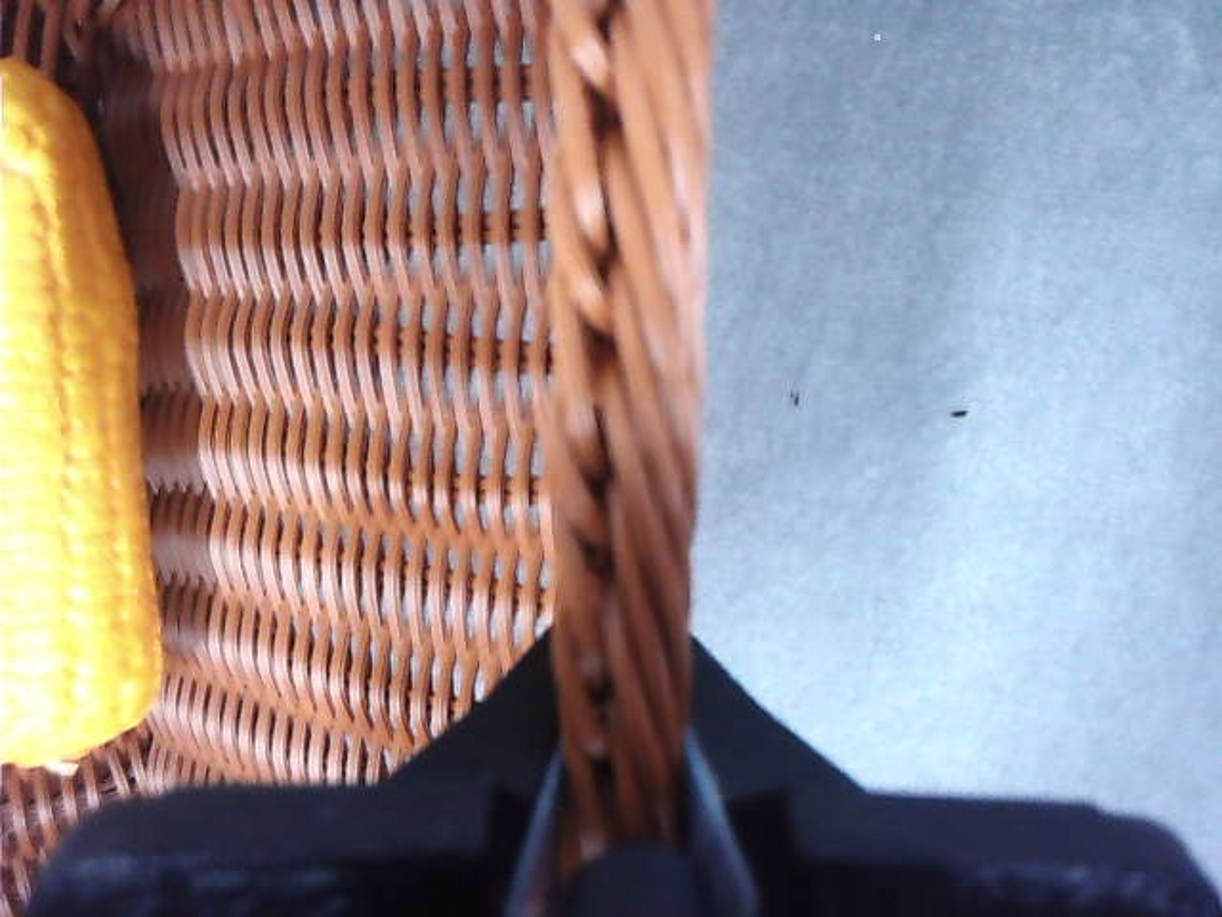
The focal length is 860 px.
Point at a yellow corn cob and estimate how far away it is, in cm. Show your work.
Location: (67, 423)
Opposite edges: (82, 115), (82, 759)
Apparent size = 759 - 115 = 644 px
Actual size ~ 15.6 cm
Distance = focal length * actual size / apparent size = 860 * 15.6 / 644 = 20.8 cm
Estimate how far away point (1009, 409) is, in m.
0.288
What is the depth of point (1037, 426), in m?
0.289
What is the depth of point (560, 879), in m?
0.095
